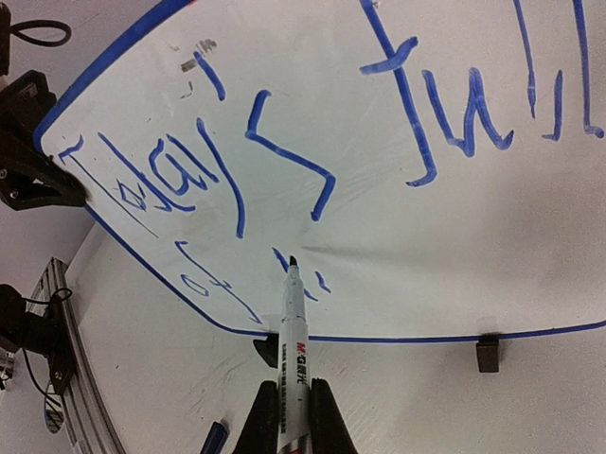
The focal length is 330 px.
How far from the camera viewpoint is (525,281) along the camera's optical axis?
0.123 m

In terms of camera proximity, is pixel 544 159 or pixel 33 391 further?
pixel 33 391

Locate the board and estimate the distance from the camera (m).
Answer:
(426, 218), 0.114 m

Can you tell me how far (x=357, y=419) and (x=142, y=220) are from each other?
0.493 ft

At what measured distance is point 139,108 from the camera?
10.9 cm

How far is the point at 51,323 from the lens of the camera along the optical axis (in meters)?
0.420

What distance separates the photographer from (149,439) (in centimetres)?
27.4

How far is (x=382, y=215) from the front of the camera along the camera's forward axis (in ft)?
0.394

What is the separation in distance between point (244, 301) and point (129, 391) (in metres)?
0.244

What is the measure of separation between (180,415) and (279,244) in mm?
237

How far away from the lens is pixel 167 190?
0.143 metres

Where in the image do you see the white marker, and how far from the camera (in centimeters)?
[294,350], 10.2 centimeters

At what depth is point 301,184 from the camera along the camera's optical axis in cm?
12.0

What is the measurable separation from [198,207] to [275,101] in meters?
0.070

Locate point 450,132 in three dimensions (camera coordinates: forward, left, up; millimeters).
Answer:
(87, -46, 29)

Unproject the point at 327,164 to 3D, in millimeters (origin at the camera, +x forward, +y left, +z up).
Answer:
(110, -11, 22)

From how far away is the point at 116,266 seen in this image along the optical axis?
446 millimetres

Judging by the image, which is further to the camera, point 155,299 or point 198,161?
point 155,299

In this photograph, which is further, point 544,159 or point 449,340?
point 449,340
